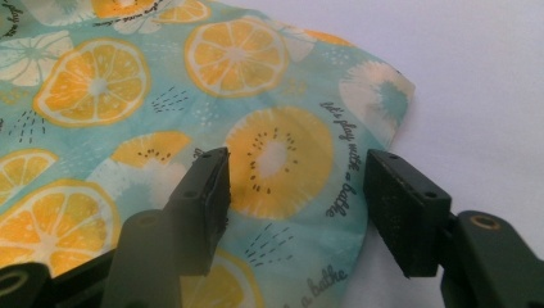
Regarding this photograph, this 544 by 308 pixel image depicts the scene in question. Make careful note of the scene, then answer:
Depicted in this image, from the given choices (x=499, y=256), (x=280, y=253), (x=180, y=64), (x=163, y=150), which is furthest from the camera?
(x=180, y=64)

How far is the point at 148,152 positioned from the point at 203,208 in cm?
6.0

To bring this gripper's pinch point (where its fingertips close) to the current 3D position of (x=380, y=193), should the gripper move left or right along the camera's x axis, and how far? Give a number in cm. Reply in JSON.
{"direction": "right", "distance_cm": 2.3}

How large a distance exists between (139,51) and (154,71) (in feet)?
0.058

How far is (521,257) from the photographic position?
0.172ft

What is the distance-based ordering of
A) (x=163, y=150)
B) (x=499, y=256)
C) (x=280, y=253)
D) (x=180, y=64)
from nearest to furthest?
1. (x=499, y=256)
2. (x=280, y=253)
3. (x=163, y=150)
4. (x=180, y=64)

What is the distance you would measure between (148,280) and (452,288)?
0.209 ft

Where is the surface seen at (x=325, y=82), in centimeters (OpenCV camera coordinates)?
(2.5, -3.3, 13.0)

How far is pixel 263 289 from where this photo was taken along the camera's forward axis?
86 mm

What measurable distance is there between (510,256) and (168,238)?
6.8 centimetres

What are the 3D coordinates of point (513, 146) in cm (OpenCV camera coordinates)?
(10.8, -0.3, 12.3)

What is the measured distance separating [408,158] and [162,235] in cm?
10.5

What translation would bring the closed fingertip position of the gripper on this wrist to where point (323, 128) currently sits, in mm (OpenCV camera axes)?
(13, -17, 3)

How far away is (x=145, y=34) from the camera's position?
0.152m

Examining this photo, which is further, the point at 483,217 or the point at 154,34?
the point at 154,34

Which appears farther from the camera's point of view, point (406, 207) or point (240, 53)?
point (240, 53)

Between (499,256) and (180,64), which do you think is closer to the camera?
(499,256)

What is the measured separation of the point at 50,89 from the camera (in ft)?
0.442

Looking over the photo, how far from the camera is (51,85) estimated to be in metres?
0.136

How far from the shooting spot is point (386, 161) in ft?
0.270

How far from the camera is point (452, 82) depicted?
0.470 feet

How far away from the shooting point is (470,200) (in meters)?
0.112

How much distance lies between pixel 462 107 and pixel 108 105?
169mm

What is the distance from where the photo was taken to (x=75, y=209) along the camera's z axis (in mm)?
103

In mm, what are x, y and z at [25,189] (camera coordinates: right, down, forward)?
(-96, 14, 108)

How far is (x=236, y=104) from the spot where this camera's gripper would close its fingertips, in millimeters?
40

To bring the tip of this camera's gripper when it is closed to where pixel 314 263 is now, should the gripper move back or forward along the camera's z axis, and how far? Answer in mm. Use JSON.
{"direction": "back", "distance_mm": 23}
